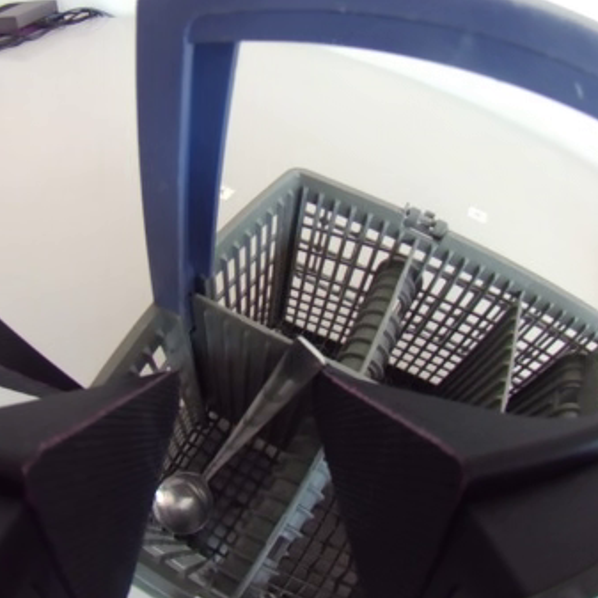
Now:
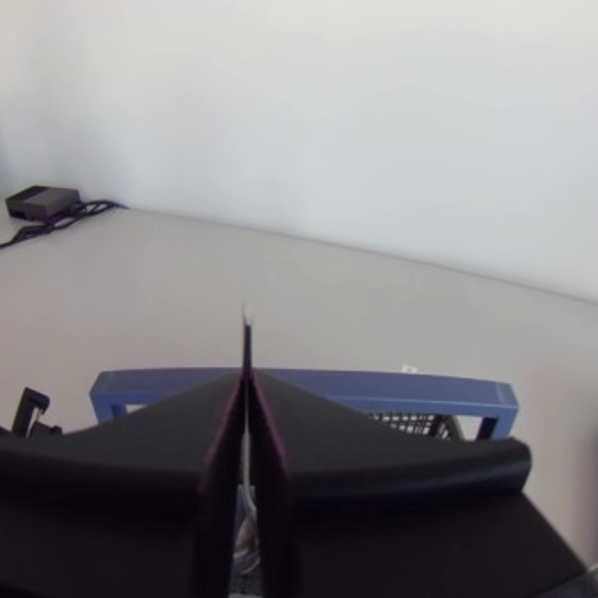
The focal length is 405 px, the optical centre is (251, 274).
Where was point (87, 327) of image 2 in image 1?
[49, 132]
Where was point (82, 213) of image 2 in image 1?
[59, 23]
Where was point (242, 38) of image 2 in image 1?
out of view
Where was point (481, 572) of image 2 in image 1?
on the gripper
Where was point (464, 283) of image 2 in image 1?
[517, 139]
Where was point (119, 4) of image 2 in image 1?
out of view
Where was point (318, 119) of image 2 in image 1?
out of view
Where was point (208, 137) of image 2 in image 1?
out of view
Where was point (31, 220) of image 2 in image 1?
out of view
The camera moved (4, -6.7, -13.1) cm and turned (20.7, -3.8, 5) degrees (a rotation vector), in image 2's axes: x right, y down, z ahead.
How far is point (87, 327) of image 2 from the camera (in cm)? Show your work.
Match in image 1: (49, 132)
Lens distortion: too large to triangulate
Depth by eye ≈ 56.3 cm
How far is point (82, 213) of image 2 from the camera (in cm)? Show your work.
Match in image 1: (59, 23)
Lens distortion: too large to triangulate
Depth by eye ≈ 94.5 cm
